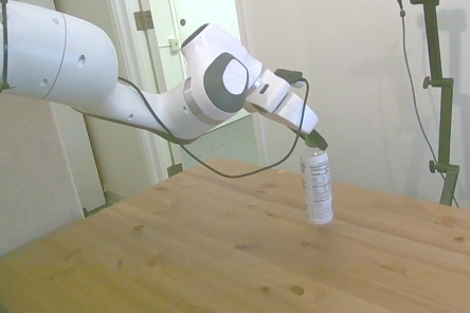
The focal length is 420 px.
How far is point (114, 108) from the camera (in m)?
0.62
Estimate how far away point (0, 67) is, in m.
0.44
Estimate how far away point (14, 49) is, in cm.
44.3
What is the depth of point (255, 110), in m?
0.77
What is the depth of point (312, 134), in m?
0.84
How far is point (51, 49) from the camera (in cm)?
46.6
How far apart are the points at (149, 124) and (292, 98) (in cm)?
24.4
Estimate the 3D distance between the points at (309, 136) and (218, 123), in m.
0.22
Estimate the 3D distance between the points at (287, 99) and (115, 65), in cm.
30.2
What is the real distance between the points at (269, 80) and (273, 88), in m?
0.02
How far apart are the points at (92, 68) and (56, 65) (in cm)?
4.1
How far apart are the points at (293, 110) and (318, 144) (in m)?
0.15
